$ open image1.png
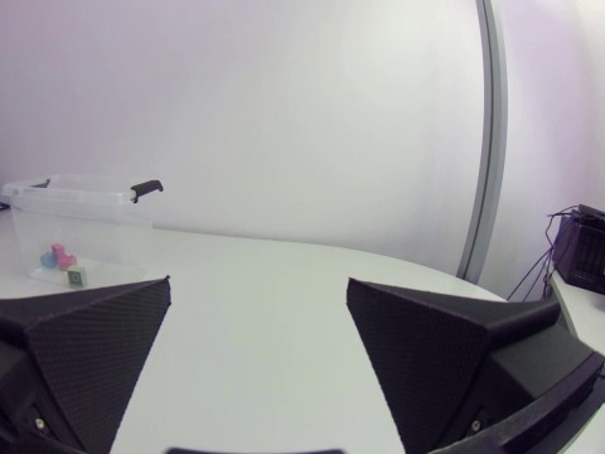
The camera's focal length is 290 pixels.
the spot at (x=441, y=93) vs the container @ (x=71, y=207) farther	The spot at (x=441, y=93)
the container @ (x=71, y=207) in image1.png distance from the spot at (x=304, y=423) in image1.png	0.42 m
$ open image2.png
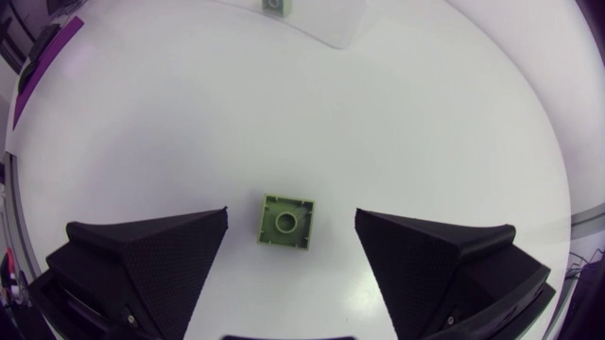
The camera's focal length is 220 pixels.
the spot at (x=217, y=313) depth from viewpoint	0.12 m
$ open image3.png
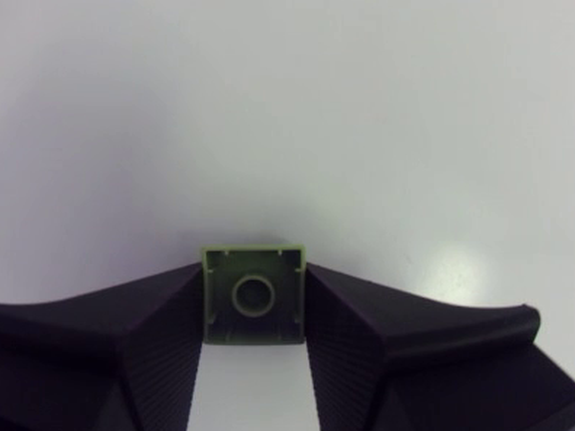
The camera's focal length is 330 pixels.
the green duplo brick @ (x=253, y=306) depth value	0.10 m
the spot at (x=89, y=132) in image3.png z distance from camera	0.13 m
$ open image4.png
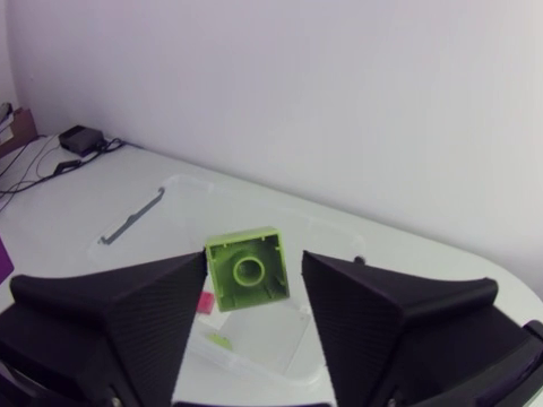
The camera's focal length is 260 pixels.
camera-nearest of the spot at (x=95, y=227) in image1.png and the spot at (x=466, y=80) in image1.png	The spot at (x=95, y=227) in image1.png
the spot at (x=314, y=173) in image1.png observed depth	0.77 m
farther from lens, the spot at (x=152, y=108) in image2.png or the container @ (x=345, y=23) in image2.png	The container @ (x=345, y=23) in image2.png
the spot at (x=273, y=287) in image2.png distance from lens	0.13 m
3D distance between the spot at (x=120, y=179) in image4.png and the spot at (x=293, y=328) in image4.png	0.61 m
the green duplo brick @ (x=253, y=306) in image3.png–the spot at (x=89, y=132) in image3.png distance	0.11 m
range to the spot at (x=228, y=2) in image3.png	0.13 m
